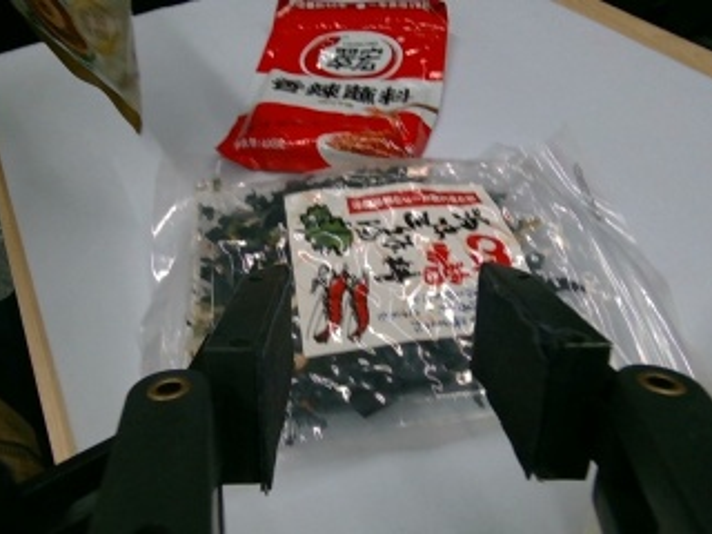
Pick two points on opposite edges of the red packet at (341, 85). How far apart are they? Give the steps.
Physical size ~ 14.5 cm
Edge pixels: (259, 85), (441, 85)
Apparent size = 441 - 259 = 182 px
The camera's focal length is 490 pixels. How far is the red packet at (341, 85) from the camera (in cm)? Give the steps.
Depth = focal length * physical size / apparent size = 490 * 14.5 / 182 = 39.0 cm
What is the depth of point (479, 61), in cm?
41.1
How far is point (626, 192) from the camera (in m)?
0.31
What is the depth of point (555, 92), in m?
0.38
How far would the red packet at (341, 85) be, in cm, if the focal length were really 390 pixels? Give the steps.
Depth = focal length * physical size / apparent size = 390 * 14.5 / 182 = 31.1 cm
